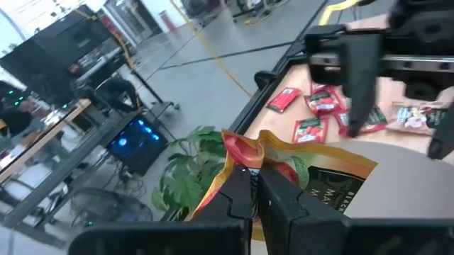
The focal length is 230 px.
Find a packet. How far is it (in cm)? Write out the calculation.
Location: (286, 96)
Opposite edges: (273, 109), (295, 87)
Size in pixels = √((295 − 273)² + (109 − 87)²) = 31 px
Actual size ≈ 7.6 cm
Distance = focal length × actual size / size in pixels = 230 × 7.6 / 31 = 56.4 cm
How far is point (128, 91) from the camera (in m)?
3.140
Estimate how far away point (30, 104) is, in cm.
254.1
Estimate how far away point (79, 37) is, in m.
2.393
